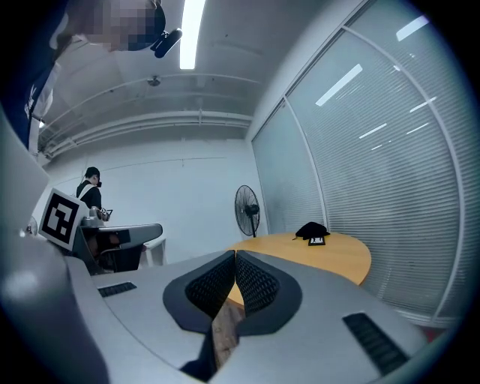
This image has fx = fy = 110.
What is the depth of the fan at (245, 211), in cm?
174.6
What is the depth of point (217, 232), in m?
1.799
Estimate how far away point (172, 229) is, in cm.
161.1
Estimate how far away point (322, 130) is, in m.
0.803
